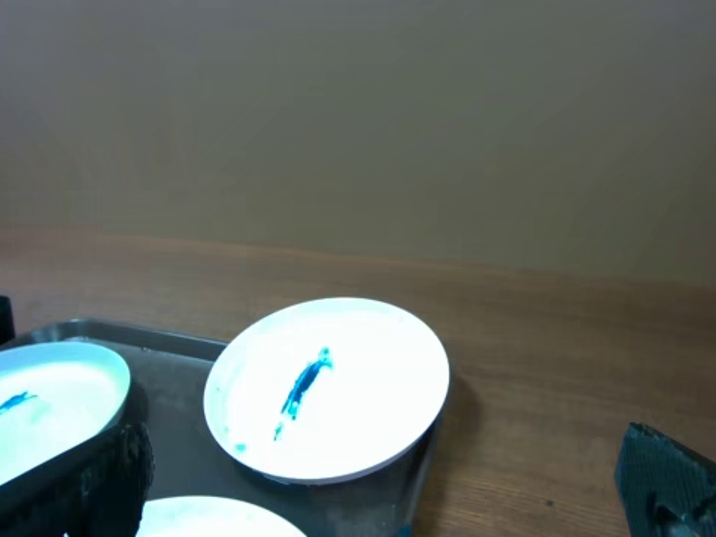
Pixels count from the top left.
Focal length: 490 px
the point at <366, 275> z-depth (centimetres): 60
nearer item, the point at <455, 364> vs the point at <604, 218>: point at <455, 364>
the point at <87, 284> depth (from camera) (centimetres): 60
